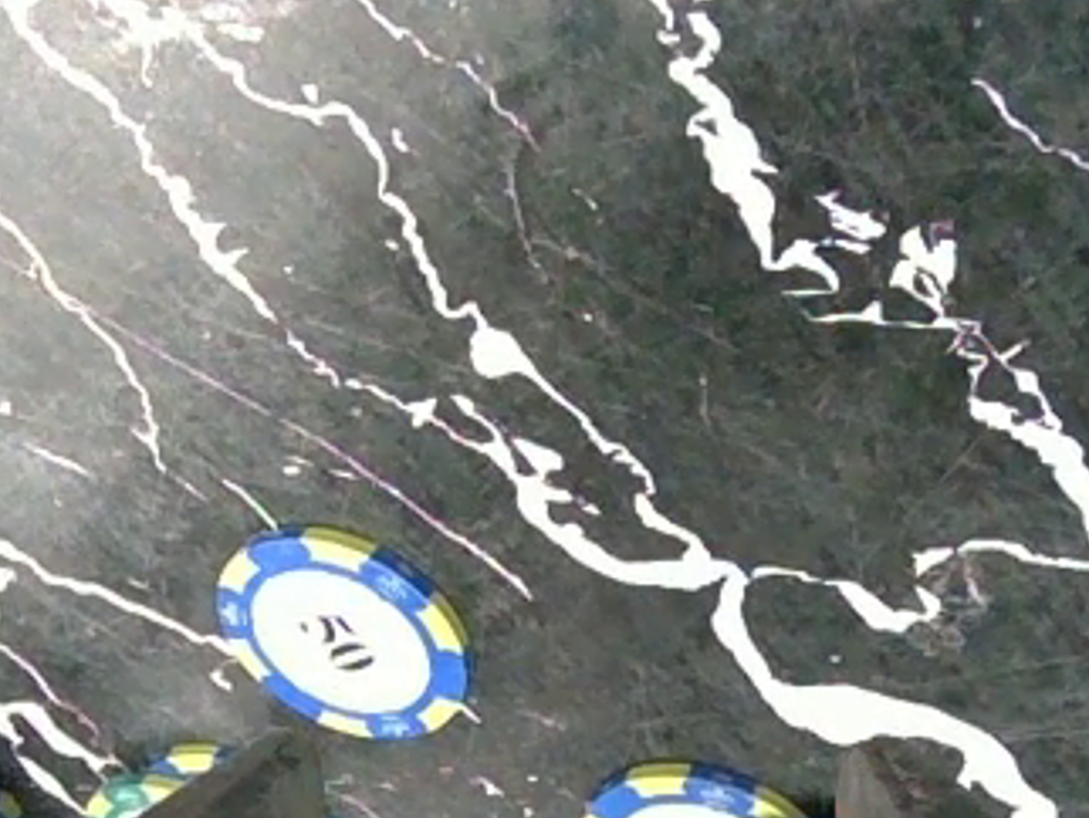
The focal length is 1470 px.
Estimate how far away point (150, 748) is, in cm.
25.6
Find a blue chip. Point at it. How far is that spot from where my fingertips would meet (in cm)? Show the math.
Where the fingertips would meet: pixel (571, 766), depth ≈ 14.9 cm
Blue chip: pixel (343, 627), depth ≈ 21.5 cm
Forward = object depth - fingertip depth = 21.5 - 14.9 = 6.6 cm
Right of the fingertips ≈ -3.7 cm
Down from the fingertips ≈ -1.3 cm
Total distance = √(forward² + right² + down²) = √(6.6² + (-3.7)² + (-1.3)²) = 7.7 cm
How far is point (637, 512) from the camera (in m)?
0.189
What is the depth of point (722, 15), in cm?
14.4
